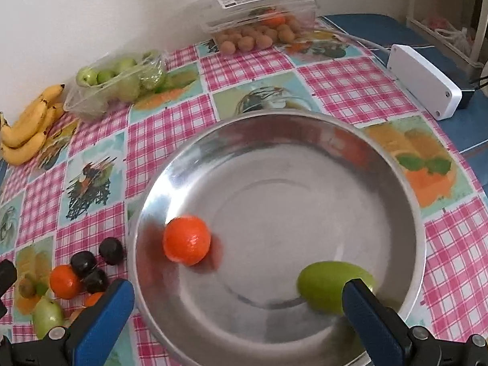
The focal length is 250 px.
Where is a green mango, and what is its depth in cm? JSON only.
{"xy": [334, 287], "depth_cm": 14.3}
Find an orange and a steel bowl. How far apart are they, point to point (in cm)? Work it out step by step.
Orange: at (186, 240), depth ≈ 17.8 cm
Steel bowl: at (298, 211), depth ≈ 20.3 cm
Difference across the image ≈ 9.1 cm
Depth difference = 20.3 - 17.8 = 2.5 cm
Total distance = √(difference across the image² + depth difference²) = √(9.1² + 2.5²) = 9.4 cm
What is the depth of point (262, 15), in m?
0.26
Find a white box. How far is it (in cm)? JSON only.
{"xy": [424, 80], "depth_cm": 20.2}
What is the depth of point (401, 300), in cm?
12.8
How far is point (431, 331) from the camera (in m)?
0.13
